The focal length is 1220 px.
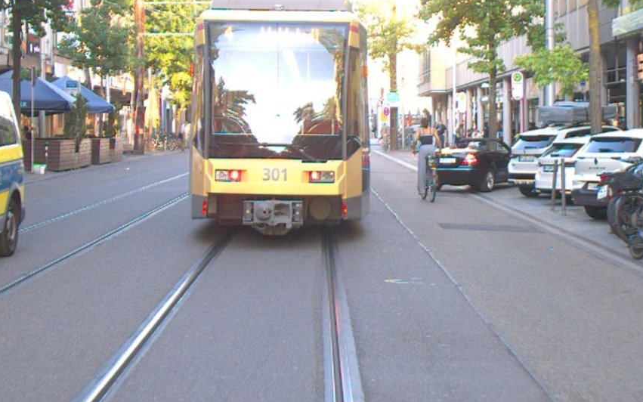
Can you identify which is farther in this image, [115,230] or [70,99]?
[70,99]

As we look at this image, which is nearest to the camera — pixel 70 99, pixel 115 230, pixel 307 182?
pixel 307 182

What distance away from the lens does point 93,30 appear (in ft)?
177

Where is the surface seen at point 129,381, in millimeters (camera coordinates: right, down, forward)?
(-1180, 1058, 7624)

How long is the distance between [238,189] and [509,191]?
1701cm

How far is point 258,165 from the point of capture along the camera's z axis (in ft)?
50.4

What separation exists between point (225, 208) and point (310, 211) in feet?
3.84

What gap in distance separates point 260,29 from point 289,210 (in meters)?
2.42

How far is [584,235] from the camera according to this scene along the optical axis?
19.2 m

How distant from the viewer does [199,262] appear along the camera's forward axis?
46.6ft

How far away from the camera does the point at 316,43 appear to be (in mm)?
16008

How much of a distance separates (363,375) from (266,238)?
372 inches

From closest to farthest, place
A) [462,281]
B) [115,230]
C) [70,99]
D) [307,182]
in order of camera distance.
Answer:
1. [462,281]
2. [307,182]
3. [115,230]
4. [70,99]

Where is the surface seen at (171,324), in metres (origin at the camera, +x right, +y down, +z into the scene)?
(-1.19, 0.93, 9.81)

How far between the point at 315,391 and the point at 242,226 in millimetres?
10544

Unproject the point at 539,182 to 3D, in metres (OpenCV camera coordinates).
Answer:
(4.73, -0.38, 26.36)

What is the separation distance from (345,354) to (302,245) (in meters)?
7.53

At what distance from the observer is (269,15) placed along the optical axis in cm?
1606

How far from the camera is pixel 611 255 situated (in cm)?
1617

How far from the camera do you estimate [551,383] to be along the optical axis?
7637mm

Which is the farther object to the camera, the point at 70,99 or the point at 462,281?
the point at 70,99

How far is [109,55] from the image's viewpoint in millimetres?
55080
